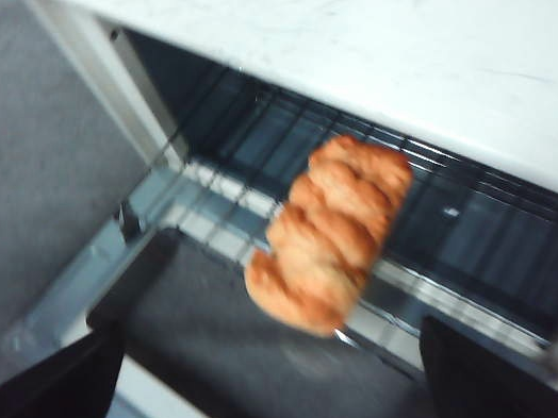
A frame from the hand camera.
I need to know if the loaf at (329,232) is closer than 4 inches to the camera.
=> no
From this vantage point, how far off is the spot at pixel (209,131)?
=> about 13.8 inches
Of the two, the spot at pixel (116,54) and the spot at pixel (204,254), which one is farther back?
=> the spot at pixel (204,254)
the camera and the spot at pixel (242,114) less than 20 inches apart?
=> yes
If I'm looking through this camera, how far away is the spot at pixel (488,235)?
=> about 12.4 inches
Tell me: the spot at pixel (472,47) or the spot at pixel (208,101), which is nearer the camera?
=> the spot at pixel (472,47)
